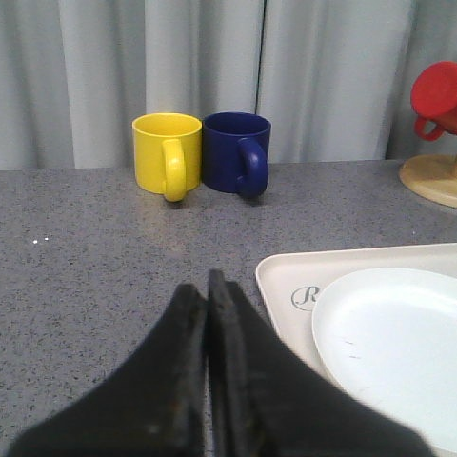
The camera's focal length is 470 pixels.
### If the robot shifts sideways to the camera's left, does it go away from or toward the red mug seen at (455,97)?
away from

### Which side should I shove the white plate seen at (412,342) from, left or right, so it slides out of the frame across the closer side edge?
left

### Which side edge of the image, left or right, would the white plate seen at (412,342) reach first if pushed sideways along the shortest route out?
right

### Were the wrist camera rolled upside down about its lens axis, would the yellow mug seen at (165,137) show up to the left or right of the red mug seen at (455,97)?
right

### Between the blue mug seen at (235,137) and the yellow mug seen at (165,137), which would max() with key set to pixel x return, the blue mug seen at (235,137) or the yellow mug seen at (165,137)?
the blue mug

